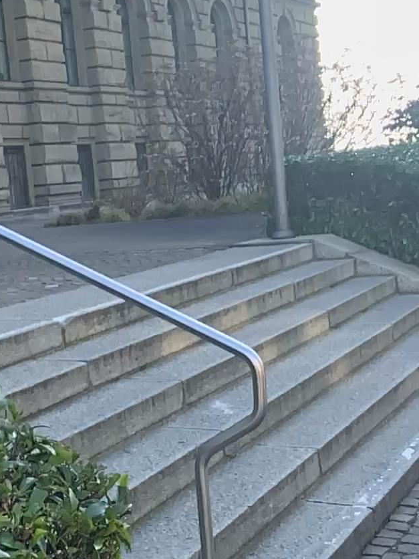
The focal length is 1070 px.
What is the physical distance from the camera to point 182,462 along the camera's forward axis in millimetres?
4306

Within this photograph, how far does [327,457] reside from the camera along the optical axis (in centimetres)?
499

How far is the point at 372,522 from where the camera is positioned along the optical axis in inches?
174

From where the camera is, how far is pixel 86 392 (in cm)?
476
